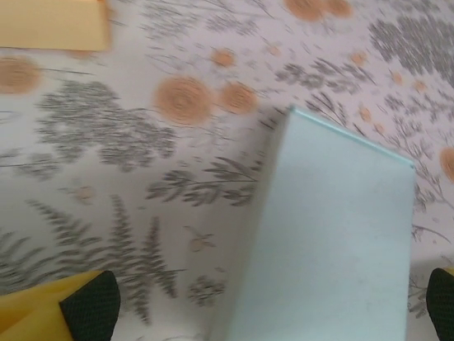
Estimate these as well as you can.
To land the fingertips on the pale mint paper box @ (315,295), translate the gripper 2.5 centimetres right, 6.6 centimetres down and 5.6 centimetres forward.
